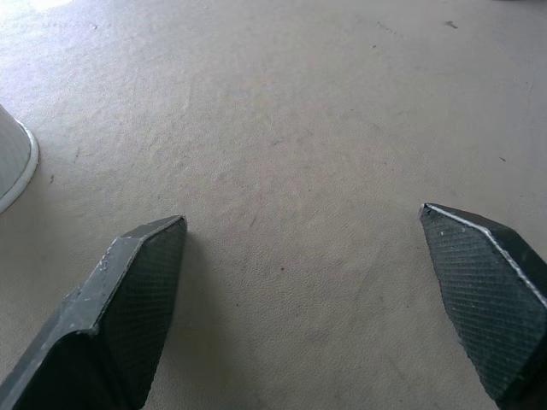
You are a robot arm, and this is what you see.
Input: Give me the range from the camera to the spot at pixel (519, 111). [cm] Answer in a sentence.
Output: Relative to the camera, the spot at pixel (519, 111) sits at a depth of 14.0 centimetres.
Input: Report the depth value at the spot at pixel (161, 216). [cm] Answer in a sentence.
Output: Looking through the camera, the spot at pixel (161, 216) is about 11.1 centimetres away.
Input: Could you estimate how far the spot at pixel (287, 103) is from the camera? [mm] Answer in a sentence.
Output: The depth of the spot at pixel (287, 103) is 145 millimetres.
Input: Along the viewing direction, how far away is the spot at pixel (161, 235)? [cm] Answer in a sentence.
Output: The range from the camera to the spot at pixel (161, 235) is 8.1 centimetres.
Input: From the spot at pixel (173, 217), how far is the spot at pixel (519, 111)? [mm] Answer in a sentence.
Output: The direct distance between the spot at pixel (173, 217) and the spot at pixel (519, 111) works out to 146 millimetres.
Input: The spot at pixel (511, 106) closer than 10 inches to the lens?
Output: Yes
